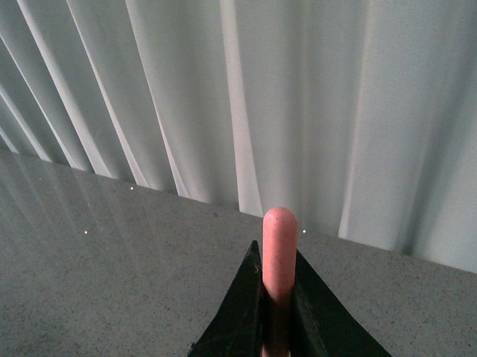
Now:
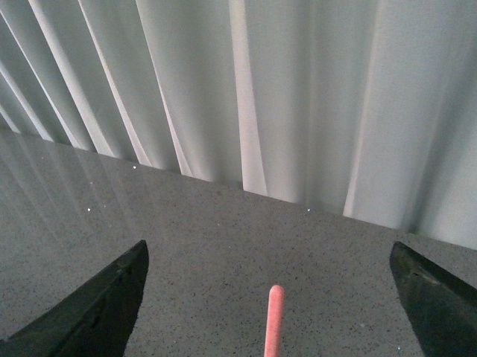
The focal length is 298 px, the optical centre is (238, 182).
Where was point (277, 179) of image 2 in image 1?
[272, 201]
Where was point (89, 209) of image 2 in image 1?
[86, 231]
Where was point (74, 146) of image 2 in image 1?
[72, 166]
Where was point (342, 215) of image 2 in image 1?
[337, 236]
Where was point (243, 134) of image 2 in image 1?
[238, 158]
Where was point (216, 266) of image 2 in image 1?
[212, 290]
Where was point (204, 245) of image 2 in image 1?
[200, 269]
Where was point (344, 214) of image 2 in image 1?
[339, 235]
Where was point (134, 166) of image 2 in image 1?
[131, 187]
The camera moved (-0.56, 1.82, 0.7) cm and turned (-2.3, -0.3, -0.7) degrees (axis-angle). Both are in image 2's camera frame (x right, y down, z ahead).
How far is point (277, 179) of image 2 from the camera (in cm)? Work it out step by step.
In image 1: (272, 201)
Lens distortion: small
Corrected for the turn = (272, 201) rotated by (2.3, 0.3, 0.7) degrees = (273, 189)
Parallax in y = 189 - 179 = 10 px
Pixels from centre = 189 - 182 = 7 px
Depth = (focal length × move down - pixels from centre × move ahead) / parallax = (298 × 1.82 - 7 × 0.7) / 10 = (542.36 - 4.9) / 10 = 537.46 / 10 = 53.7 cm
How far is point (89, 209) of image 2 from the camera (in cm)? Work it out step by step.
In image 1: (86, 231)
Lens distortion: small
Corrected for the turn = (86, 231) rotated by (2.3, 0.3, 0.7) degrees = (88, 217)
Parallax in y = 217 - 209 = 8 px, too small to triangulate
Estimated depth ≈ 61.2 cm
